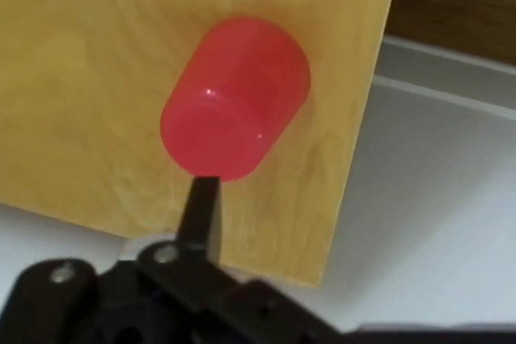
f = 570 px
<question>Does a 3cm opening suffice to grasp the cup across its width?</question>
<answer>nope</answer>
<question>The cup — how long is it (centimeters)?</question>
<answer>10.1</answer>
